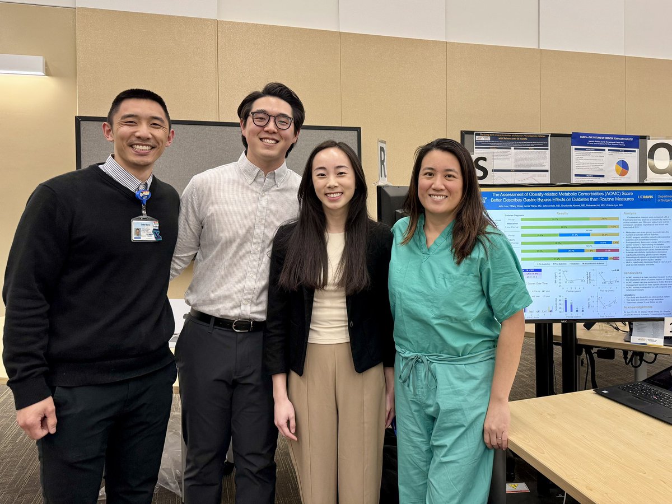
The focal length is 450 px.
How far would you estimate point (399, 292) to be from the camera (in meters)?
1.31

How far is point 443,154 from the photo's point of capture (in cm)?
129

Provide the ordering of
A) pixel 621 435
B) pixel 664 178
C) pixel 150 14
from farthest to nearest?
pixel 150 14, pixel 664 178, pixel 621 435

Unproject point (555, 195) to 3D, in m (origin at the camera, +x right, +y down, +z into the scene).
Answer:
(0.78, -0.20, 1.60)

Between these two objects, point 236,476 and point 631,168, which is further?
point 631,168

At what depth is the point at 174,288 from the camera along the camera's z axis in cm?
428

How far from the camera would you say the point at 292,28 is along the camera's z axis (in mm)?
4270

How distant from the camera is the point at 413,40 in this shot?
4562mm

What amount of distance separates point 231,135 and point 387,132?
155 centimetres

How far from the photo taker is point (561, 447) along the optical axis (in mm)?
1115

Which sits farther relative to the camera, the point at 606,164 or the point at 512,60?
the point at 512,60

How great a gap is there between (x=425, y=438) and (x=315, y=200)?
0.80 metres

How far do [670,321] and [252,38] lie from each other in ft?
12.8

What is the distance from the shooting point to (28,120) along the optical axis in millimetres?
3934

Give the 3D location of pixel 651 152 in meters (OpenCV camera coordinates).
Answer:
(1.71, -0.54, 2.45)

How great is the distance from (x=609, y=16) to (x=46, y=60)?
579cm

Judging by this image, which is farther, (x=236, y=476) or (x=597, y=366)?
(x=597, y=366)

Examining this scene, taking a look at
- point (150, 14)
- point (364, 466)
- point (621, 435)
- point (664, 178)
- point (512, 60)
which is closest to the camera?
point (621, 435)

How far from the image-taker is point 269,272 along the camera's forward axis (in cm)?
154

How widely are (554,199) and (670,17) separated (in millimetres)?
5451

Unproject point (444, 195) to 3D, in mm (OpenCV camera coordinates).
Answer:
(308, -162, 1284)

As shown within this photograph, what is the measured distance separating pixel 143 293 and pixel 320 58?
3591 millimetres

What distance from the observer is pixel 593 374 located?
2.75 meters
